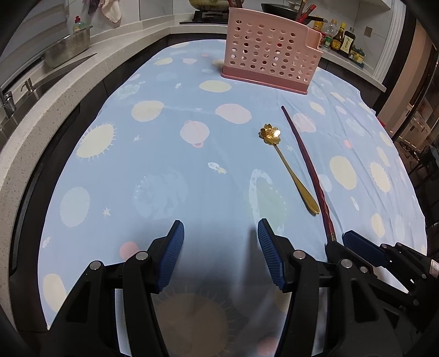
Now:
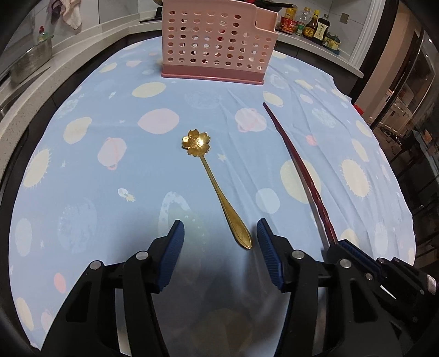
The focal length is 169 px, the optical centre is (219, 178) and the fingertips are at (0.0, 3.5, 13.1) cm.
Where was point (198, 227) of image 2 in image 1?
[280, 196]
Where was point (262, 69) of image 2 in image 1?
[307, 81]
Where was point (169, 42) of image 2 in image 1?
[233, 47]
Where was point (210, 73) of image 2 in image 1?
[265, 79]
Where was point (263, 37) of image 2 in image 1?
[311, 54]
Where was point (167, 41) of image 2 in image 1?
[231, 46]
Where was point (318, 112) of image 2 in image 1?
[351, 122]
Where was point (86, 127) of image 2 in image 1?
[159, 108]
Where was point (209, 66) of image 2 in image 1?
[265, 73]
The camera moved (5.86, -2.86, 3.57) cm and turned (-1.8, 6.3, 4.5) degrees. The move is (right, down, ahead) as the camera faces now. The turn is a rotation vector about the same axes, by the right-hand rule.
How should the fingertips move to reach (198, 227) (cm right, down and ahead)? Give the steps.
In image 1: (280, 196)
Lens distortion: small
With the camera's turn undone = (280, 196) rotated by (1.8, -6.3, -4.5) degrees = (261, 186)
Parallax in x = 261 - 198 = 63 px
Pixels from centre = 261 - 219 = 42 px
Depth = (focal length * move right - pixels from centre * move ahead) / parallax = (169 * 5.86 - 42 * 3.57) / 63 = (990.34 - 149.94) / 63 = 840.4 / 63 = 13.3 cm
Right of the camera: about -1.8 cm
Down from the camera: about 4.0 cm
Offset = (right, down, depth) - fingertips = (-1.8, 4.0, 13.3) - (0.0, 3.5, 13.1) = (-1.8, 0.5, 0.2) cm
Would the fingertips close on that exact spot? yes
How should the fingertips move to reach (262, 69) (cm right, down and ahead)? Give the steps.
In image 1: (307, 81)
Lens distortion: too large to triangulate
Depth: about 24.4 cm
Right of the camera: about 7.4 cm
Down from the camera: about -19.0 cm
Offset = (right, down, depth) - fingertips = (7.4, -19.0, 24.4) - (0.0, 3.5, 13.1) = (7.4, -22.5, 11.3) cm
Would the fingertips close on that exact spot? no
